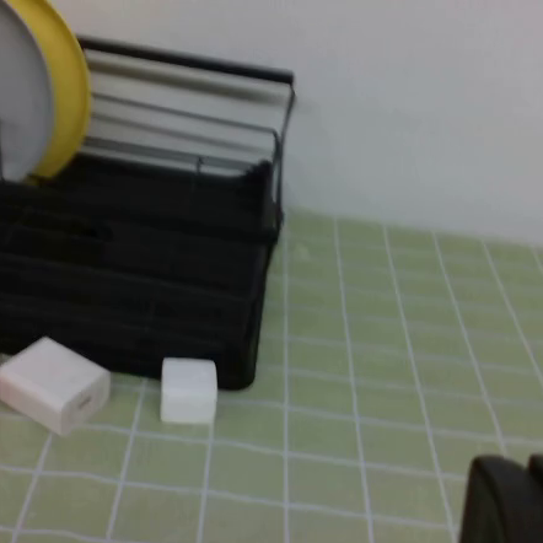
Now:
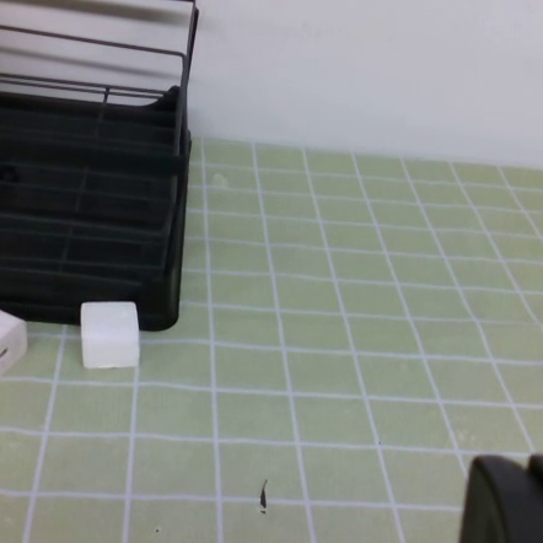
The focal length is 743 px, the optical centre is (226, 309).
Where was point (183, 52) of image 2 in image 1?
[276, 130]
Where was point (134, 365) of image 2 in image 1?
[209, 423]
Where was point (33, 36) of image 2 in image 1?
[136, 108]
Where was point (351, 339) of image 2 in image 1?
[427, 416]
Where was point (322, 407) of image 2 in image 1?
[394, 481]
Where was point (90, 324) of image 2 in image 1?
[170, 380]
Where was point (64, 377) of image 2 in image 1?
[141, 429]
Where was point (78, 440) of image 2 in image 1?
[151, 492]
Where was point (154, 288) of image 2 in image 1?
[233, 349]
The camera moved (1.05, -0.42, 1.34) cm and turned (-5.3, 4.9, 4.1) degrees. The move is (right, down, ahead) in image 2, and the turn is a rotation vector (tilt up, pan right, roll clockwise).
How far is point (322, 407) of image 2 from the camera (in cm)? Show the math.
Same point in image 1: (394, 481)
Lens distortion: small
With the camera's turn undone = (394, 481) rotated by (5.3, -4.9, -4.1) degrees = (335, 398)
Parallax in x = 335 − 322 = 13 px
Pixels from centre = 335 − 226 = 109 px
Depth = (focal length × move right − pixels from centre × move ahead) / parallax = (743 × 1.05 − 109 × 1.34) / 13 = (780.15 − 146.06) / 13 = 634.09 / 13 = 48.8 cm
